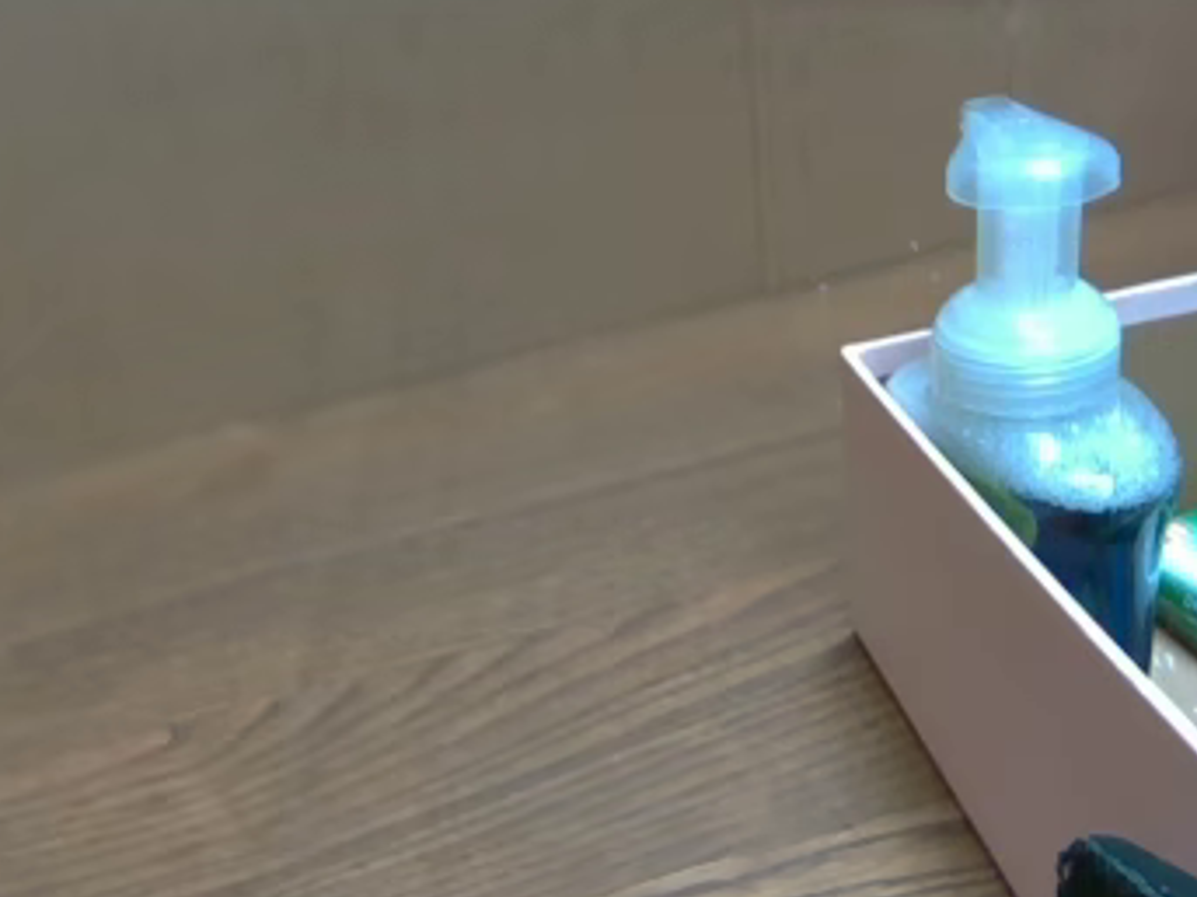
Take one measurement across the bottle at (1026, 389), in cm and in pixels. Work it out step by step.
Actual span ~ 4.9 cm
Endpoints: (910, 414), (1118, 371)
Span in pixels = sqrt((1118 - 910)**2 + (414 - 371)**2) = 212 px
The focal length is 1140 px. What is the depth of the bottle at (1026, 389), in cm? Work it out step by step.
Distance = focal length * actual span / span in pixels = 1140 * 4.9 / 212 = 26.3 cm
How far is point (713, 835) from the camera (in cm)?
31.1
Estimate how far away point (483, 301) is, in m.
0.603
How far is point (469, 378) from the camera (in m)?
0.606
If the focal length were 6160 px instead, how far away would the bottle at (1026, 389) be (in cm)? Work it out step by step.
Distance = focal length * actual span / span in pixels = 6160 * 4.9 / 212 = 142.4 cm
